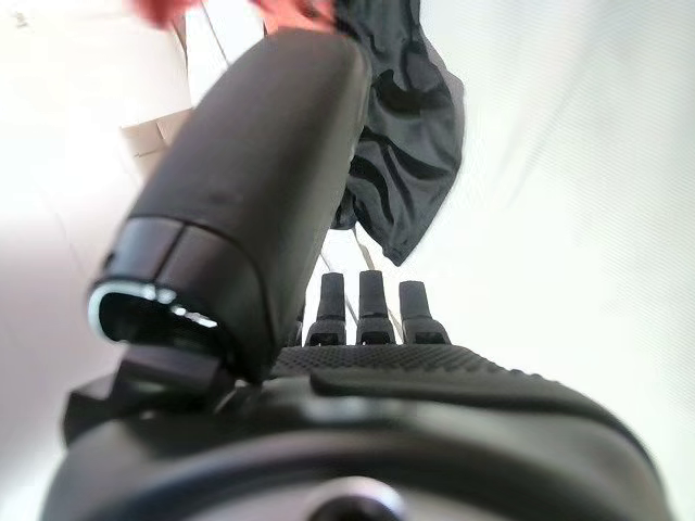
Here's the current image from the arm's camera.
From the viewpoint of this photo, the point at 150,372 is 4.6 centimeters away.
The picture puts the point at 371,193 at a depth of 47.7 centimeters.
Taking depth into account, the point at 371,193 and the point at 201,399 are 45.3 centimeters apart.
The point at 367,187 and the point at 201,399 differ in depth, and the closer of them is the point at 201,399.
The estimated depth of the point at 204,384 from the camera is 4.6 centimeters.
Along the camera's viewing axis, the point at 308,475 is 4.2 centimeters out.
